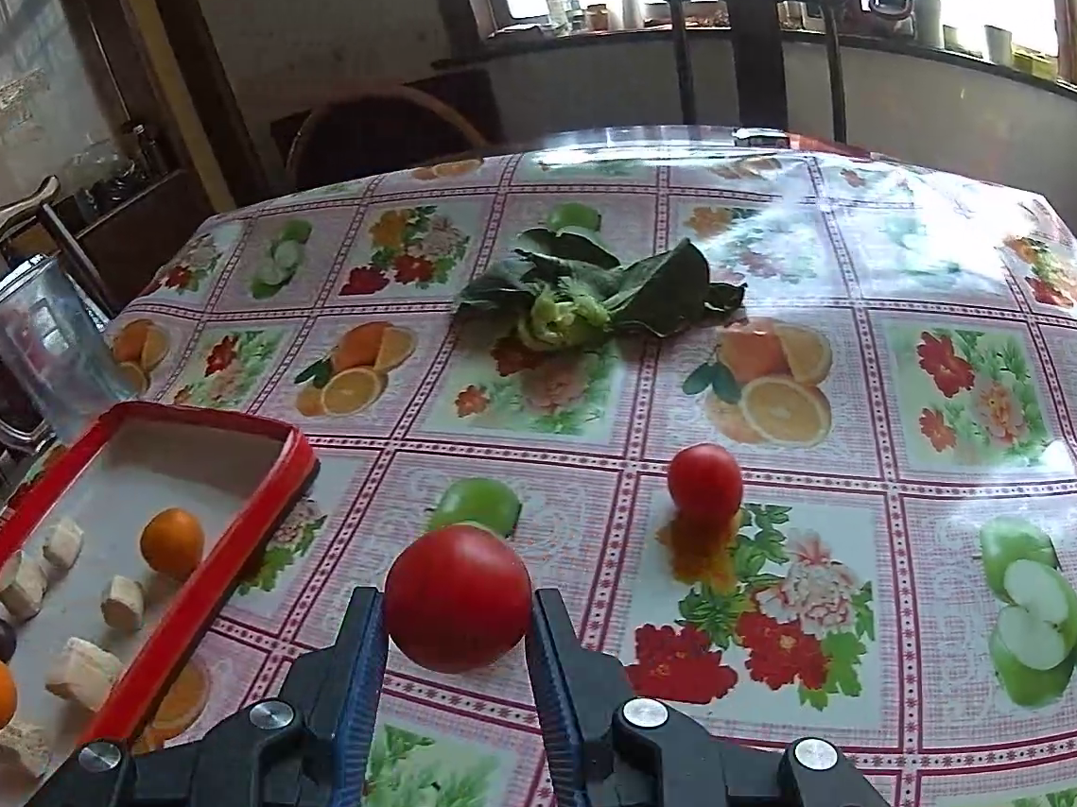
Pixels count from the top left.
Q1. I'd like to know the width of the red tomato @ x=459, y=594.
A1. 1.2 inches.

Q2. Find the depth of the red tomato @ x=459, y=594.
A2. 4.3 inches.

